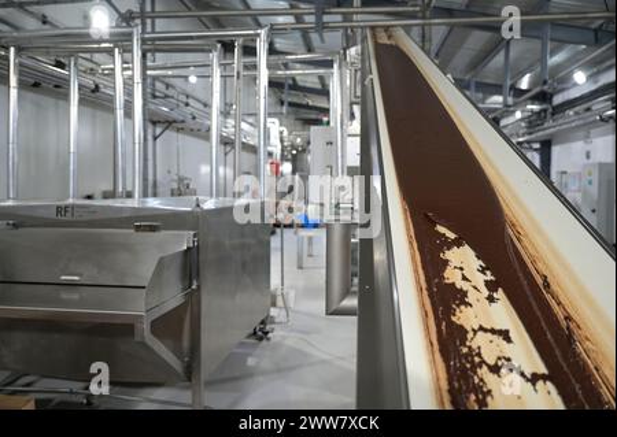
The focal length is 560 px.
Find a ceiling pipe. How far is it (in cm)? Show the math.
Location: (276, 11)
Edge pixels: (128, 14), (418, 8)
Span in the image = √((418 − 128)² + (14 − 8)²) = 290 px
Physical span ≈ 217.9 cm
Depth = focal length × physical span / span in the image = 560 × 217.9 / 290 = 420.8 cm
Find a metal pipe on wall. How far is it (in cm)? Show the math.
Location: (137, 114)
Edge pixels: (137, 25), (137, 199)
Span in the image = 199 − 25 = 174 px
Physical span ≈ 132.0 cm
Depth = focal length × physical span / span in the image = 560 × 132.0 / 174 = 424.8 cm
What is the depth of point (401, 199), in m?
2.20
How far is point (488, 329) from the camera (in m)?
1.86
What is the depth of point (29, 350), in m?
3.73
